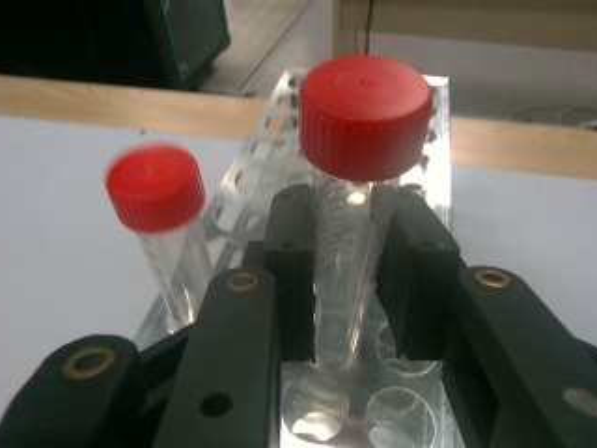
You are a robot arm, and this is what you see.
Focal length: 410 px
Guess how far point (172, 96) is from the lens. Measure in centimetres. Depth: 43 centimetres.
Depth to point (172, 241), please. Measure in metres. Point (172, 241) sits about 0.10 metres away.
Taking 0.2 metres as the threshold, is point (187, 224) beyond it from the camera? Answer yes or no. No.
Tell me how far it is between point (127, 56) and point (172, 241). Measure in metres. They're about 1.52 metres apart.
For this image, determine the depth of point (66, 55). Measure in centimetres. 133 centimetres from the camera.
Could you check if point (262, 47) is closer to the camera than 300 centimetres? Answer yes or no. Yes.
